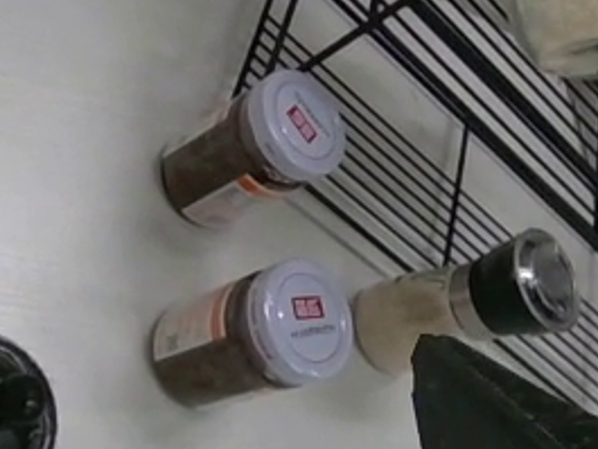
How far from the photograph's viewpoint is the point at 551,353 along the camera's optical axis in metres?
0.745

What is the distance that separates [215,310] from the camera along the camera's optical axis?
17.10 inches

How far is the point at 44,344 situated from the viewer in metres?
0.427

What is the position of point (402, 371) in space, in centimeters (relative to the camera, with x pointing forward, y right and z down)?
(59.1, 6.7, 9.7)

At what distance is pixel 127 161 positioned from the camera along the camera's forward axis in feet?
1.653

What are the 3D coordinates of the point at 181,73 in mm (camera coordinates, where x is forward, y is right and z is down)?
(557, -75, -95)

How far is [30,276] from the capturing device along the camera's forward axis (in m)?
0.435

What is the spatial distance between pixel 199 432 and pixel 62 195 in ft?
0.487

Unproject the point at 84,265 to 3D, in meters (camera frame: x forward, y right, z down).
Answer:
(0.459, -0.114, 0.022)

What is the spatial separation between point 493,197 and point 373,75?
0.155 m

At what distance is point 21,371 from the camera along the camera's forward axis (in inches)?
11.66

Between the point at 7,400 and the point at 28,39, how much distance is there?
0.860 ft

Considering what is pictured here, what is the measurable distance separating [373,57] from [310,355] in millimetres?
351

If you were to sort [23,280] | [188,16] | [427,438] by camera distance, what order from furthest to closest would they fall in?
[188,16] > [23,280] > [427,438]

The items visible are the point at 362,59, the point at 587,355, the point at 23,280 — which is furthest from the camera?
the point at 587,355

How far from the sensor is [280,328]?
1.351 ft

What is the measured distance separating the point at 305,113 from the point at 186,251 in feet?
0.350

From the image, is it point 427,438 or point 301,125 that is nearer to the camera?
point 427,438

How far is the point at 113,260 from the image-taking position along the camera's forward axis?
47.4 cm

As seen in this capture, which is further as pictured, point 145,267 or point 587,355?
point 587,355

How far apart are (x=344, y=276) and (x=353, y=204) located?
57mm

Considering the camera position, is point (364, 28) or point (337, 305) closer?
point (337, 305)

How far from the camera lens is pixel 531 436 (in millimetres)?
102
